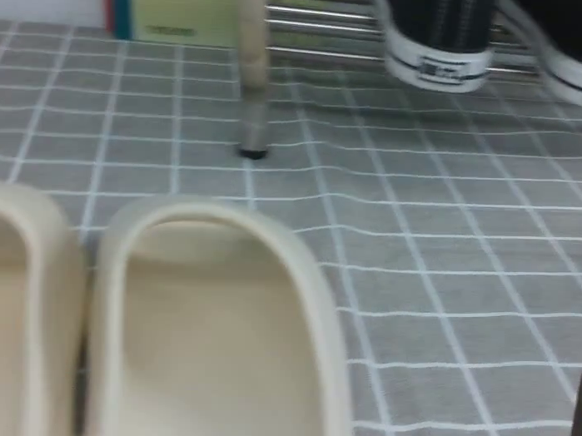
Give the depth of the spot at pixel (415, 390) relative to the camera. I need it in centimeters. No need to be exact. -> approx. 34 centimeters
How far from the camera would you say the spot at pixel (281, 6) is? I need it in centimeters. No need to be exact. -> approx. 64 centimeters
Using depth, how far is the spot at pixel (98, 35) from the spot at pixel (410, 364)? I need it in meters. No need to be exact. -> approx. 0.48 meters
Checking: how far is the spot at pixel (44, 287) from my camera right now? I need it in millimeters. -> approx. 284 millimeters
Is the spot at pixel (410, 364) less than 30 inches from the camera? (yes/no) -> yes
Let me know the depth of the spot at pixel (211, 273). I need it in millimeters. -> approx. 330 millimeters
